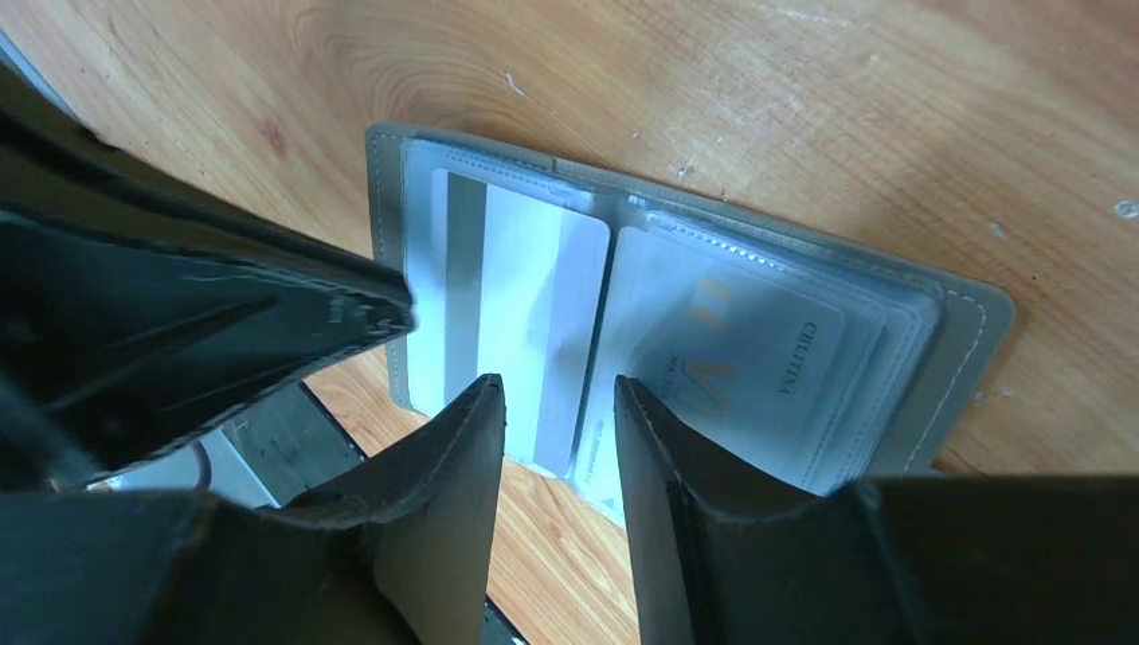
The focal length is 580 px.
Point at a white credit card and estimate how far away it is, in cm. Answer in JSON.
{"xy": [721, 335], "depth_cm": 13.0}
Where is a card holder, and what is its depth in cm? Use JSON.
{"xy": [809, 343], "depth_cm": 11.9}
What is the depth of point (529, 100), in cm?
14.9
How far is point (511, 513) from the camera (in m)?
0.223
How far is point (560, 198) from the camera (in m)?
0.141
